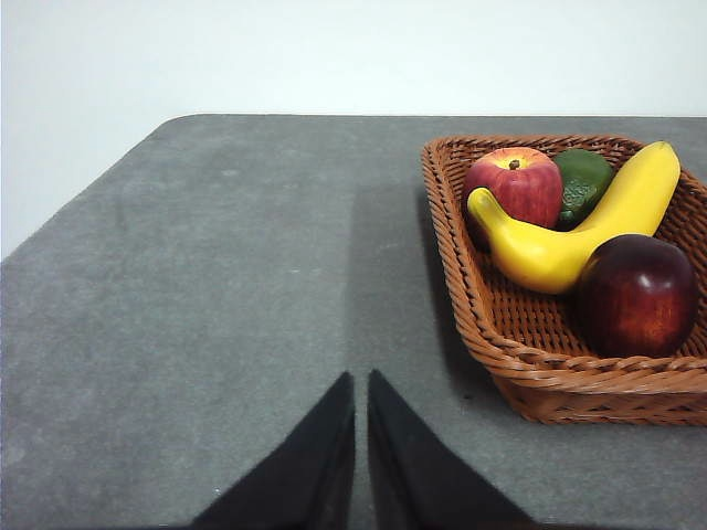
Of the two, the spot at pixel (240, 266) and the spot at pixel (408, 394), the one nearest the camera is the spot at pixel (408, 394).
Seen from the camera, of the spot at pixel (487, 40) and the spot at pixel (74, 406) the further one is the spot at pixel (487, 40).
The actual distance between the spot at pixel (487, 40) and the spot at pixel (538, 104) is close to 11 centimeters.
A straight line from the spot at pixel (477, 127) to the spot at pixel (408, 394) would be 48 centimeters long.
